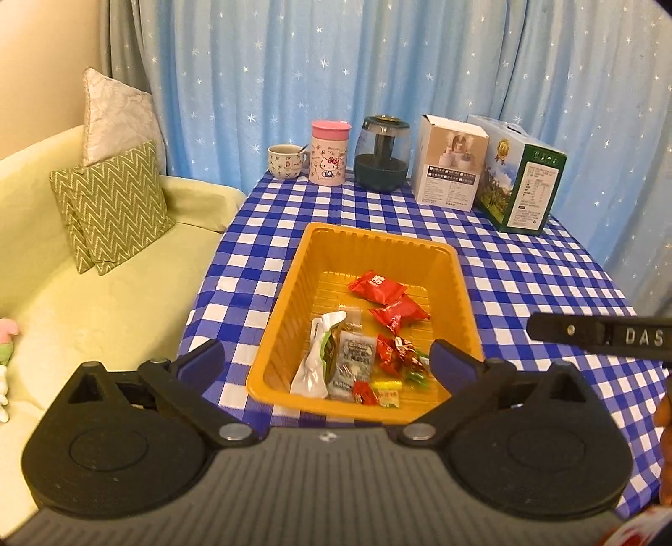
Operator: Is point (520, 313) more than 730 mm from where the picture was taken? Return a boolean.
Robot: False
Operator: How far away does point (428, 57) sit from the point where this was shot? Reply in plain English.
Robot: Point (428, 57) sits about 754 mm away.
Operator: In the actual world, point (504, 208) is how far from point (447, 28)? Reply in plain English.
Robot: I'd say 581 mm.
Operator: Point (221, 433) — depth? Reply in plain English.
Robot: I'd estimate 58 mm.
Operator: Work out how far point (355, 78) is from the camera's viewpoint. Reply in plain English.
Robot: It's about 814 mm away.
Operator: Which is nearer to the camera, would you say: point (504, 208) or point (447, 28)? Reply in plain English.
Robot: Point (504, 208), I think.
